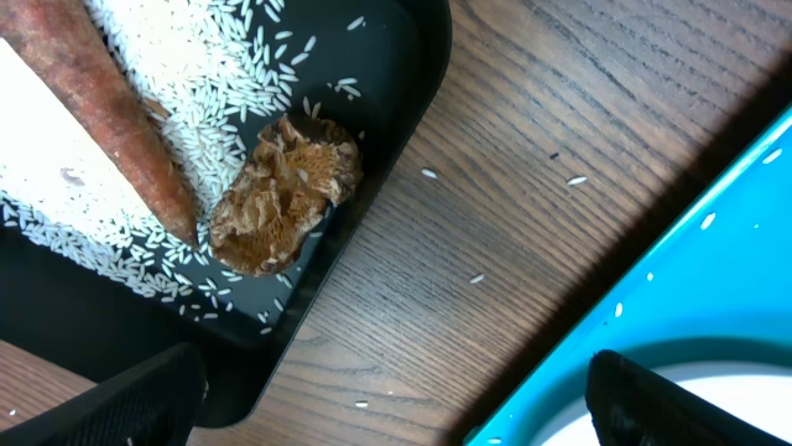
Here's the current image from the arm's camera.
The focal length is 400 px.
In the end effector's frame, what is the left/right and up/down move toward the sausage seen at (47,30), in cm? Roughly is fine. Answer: left 11 centimeters / up 7 centimeters
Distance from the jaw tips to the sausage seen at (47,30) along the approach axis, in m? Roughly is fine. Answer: ~0.07 meters
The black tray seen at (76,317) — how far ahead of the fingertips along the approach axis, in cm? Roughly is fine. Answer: ~7 centimeters
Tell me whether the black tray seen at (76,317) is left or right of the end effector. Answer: left
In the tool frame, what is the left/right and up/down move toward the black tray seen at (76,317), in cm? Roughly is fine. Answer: left 14 centimeters / down 4 centimeters
